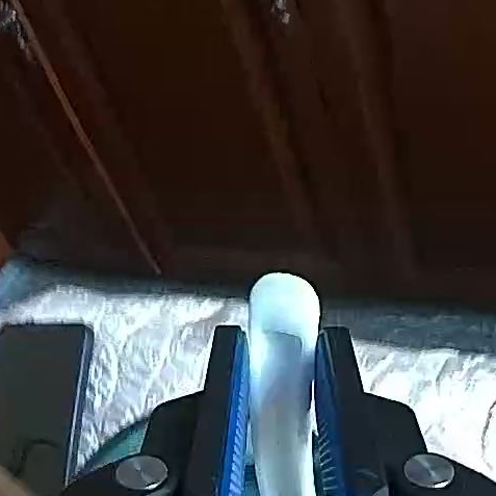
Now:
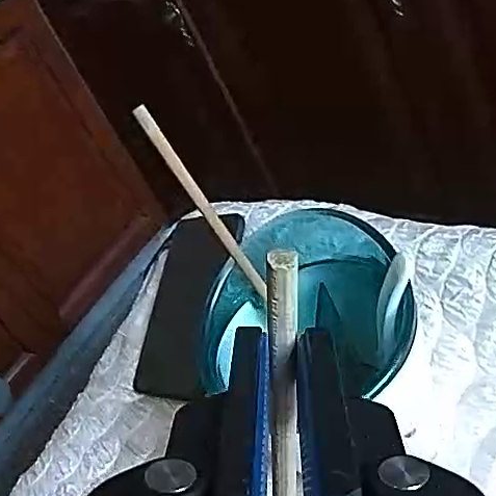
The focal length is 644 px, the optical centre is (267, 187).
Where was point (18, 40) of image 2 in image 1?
out of view
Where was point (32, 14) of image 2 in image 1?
out of view
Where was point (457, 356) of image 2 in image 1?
out of view
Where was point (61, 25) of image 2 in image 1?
out of view
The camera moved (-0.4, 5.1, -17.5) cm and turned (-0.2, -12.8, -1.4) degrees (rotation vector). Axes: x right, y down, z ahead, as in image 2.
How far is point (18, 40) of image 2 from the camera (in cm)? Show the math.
Match in image 1: out of view, so can't triangulate
Depth by eye ≈ 121.8 cm
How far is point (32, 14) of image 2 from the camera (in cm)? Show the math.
Match in image 1: out of view, so can't triangulate
Depth by eye ≈ 123.8 cm
